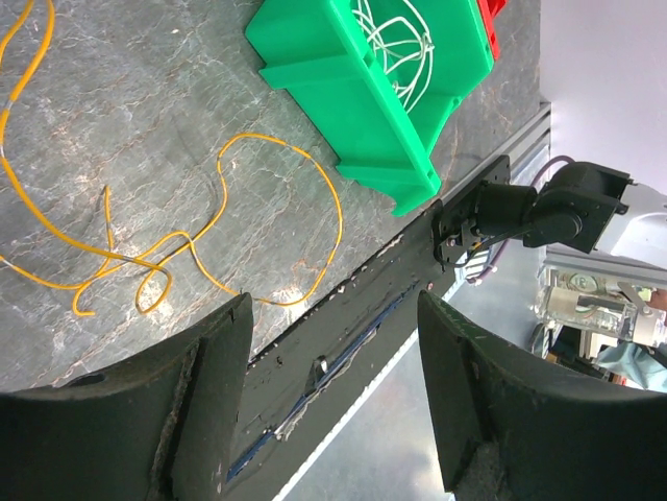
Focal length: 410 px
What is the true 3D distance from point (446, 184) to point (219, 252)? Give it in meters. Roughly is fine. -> 0.29 meters
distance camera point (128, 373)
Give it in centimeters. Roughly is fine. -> 8 centimeters
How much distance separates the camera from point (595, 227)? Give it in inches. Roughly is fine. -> 15 inches
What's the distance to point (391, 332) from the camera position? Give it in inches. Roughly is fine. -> 16 inches
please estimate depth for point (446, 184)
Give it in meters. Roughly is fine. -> 0.45 meters
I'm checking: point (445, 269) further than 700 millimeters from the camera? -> No
